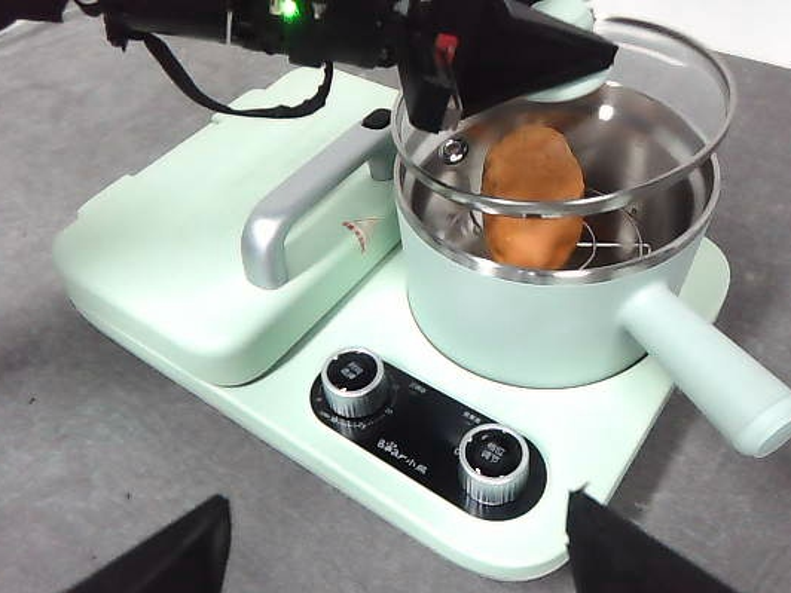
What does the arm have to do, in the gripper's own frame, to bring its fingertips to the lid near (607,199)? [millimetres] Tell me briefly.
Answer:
Move 91 mm right, 29 mm up and 192 mm forward.
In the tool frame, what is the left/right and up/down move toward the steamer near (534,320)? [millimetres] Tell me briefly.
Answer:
Move 65 mm right and 28 mm down.
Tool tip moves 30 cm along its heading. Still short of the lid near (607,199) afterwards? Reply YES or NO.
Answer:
NO
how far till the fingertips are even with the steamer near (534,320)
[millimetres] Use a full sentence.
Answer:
In the gripper's forward direction, the gap from the tips to the steamer near (534,320) measures 197 mm.
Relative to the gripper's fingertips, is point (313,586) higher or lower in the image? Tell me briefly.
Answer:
In the image, point (313,586) appears lower than the gripper's fingertips.
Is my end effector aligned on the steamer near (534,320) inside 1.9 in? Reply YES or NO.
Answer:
NO
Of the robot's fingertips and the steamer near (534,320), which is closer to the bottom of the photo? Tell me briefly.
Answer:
The robot's fingertips are closer to the bottom edge than the steamer near (534,320).
